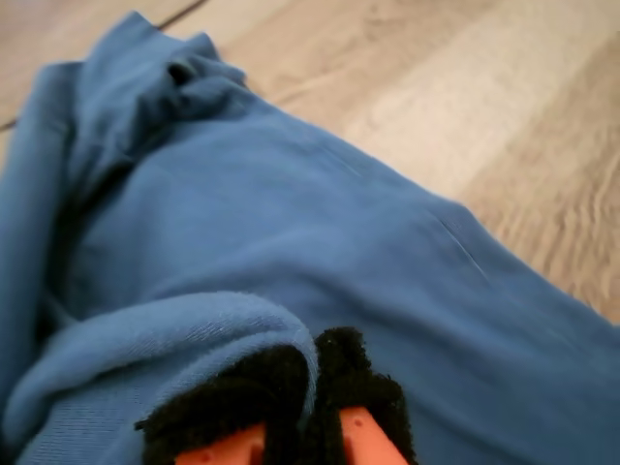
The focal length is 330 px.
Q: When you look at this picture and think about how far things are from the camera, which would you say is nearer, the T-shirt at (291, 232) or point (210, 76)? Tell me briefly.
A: The T-shirt at (291, 232), by the look of it.
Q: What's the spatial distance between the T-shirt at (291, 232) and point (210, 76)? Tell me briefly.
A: Somewhere around 12.5 centimeters.
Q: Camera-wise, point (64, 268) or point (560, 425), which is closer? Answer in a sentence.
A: Point (560, 425) sits closer.
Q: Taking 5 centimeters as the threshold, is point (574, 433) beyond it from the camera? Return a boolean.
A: True
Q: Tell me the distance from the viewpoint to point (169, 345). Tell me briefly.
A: Somewhere near 10.4 centimeters.
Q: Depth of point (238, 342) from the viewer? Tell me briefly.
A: Roughly 9.8 centimeters.
